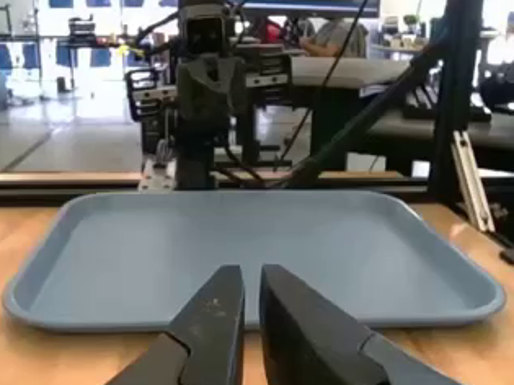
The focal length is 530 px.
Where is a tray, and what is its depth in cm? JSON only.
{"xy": [132, 248], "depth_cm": 60.4}
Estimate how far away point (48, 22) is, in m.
5.406
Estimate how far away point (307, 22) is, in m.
1.331
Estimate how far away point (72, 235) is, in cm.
64.1
